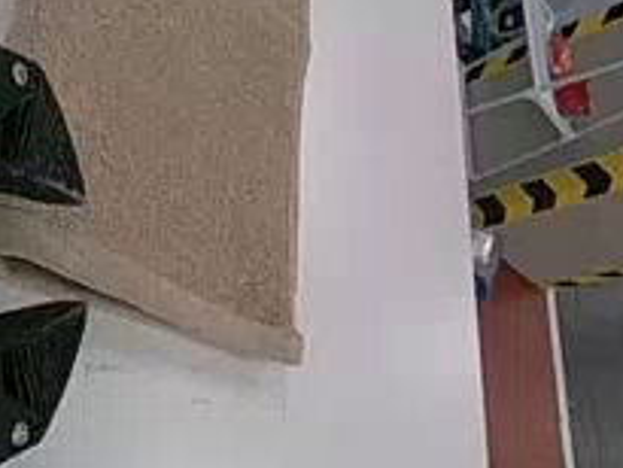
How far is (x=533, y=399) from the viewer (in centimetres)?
277.4

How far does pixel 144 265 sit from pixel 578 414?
325.9 cm

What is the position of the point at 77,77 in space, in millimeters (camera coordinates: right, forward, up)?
(-102, 289, 68)

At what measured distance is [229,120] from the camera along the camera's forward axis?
352mm

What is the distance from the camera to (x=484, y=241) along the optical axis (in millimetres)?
2289

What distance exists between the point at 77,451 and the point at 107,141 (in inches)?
5.19

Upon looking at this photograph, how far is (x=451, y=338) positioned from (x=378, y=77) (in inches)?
8.01

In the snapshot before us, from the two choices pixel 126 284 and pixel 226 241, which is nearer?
pixel 126 284

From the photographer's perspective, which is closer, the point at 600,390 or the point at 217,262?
the point at 217,262

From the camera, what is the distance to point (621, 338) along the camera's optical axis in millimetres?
4009

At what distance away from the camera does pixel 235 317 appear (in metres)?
0.315

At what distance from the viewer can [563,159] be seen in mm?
2309

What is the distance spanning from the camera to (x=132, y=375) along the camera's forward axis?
0.267 metres

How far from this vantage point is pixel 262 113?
37.2 centimetres

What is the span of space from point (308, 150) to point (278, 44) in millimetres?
66

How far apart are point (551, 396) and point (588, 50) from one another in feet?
4.882

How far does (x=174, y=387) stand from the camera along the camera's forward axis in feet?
0.925

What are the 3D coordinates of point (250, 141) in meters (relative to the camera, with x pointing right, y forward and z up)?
(-0.033, 0.360, 0.050)

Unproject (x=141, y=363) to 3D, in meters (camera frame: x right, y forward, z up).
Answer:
(-0.071, 0.273, -0.054)

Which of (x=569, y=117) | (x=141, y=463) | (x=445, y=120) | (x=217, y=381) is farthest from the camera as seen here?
(x=569, y=117)

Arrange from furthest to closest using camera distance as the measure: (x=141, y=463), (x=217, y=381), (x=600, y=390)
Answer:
(x=600, y=390), (x=217, y=381), (x=141, y=463)

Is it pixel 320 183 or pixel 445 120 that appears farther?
pixel 445 120

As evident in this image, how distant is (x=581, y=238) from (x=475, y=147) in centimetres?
54.6
